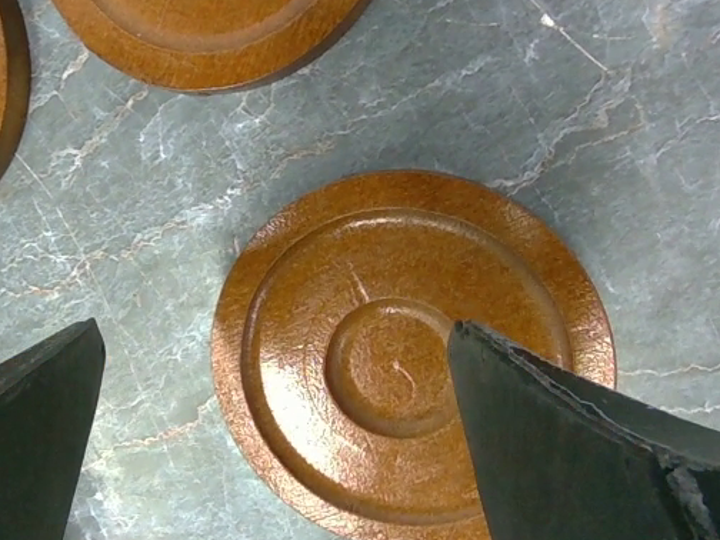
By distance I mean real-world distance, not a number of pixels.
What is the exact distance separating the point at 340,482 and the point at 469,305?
0.066m

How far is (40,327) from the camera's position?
0.201m

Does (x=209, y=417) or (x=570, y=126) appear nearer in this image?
(x=570, y=126)

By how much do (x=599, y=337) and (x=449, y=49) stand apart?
0.083 meters

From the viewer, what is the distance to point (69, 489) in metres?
0.120

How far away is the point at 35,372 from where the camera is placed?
0.336 ft

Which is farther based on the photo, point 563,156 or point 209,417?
point 209,417

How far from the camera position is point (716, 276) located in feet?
0.550

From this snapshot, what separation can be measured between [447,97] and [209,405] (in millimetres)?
118

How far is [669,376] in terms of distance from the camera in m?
0.174

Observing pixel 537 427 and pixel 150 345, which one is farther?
pixel 150 345

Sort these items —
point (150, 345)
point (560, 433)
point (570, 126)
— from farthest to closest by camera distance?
point (150, 345), point (570, 126), point (560, 433)

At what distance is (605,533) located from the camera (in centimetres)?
8.3

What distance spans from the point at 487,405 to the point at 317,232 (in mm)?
68

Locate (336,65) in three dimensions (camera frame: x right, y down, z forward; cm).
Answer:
(-0.7, -5.7, 17.1)

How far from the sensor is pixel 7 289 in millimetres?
200

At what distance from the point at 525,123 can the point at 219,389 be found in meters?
0.115

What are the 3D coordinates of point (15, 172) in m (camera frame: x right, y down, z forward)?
(-0.115, -0.033, 0.192)

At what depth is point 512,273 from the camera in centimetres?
16.4

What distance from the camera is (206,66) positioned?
165 millimetres

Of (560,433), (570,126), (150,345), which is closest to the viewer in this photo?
(560,433)

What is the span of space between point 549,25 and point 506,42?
1.1cm

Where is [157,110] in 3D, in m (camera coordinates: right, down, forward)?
(-0.061, -0.048, 0.181)
